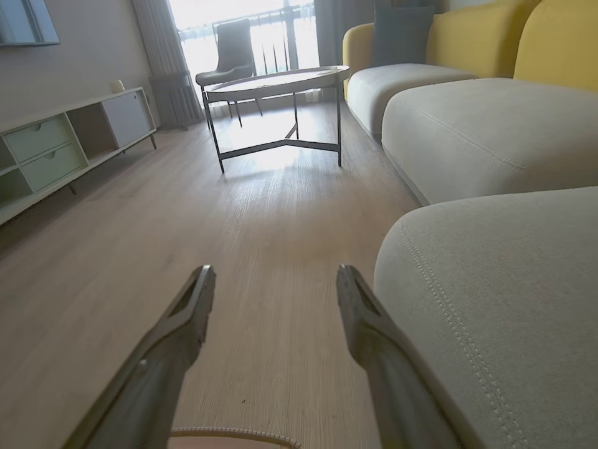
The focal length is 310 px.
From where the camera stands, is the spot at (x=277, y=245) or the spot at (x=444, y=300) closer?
The spot at (x=444, y=300).

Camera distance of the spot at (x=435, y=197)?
940mm.

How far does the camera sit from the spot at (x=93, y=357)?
744mm.

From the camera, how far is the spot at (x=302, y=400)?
598mm.

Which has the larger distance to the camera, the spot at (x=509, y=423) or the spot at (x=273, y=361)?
The spot at (x=273, y=361).

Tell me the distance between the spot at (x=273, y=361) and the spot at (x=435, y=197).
650mm.

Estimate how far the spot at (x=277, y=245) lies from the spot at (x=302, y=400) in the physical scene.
560mm.

